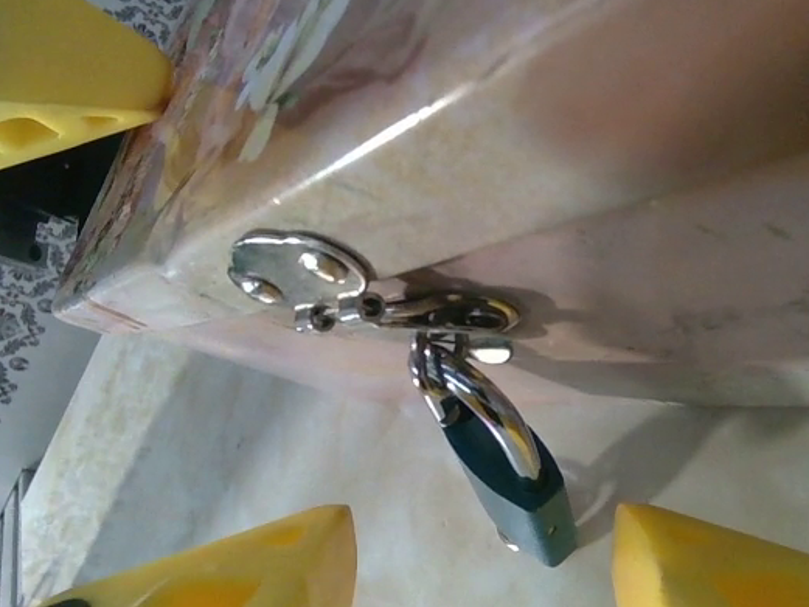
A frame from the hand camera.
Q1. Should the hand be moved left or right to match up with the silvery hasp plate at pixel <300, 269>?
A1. Left

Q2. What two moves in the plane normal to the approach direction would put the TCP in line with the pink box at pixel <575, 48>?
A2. Right: 5 mm; up: 70 mm

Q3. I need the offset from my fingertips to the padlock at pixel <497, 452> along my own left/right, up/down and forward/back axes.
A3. Right: 2 mm; up: 12 mm; forward: 5 mm

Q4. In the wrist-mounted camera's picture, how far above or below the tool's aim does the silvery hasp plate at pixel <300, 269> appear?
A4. Up: 46 mm

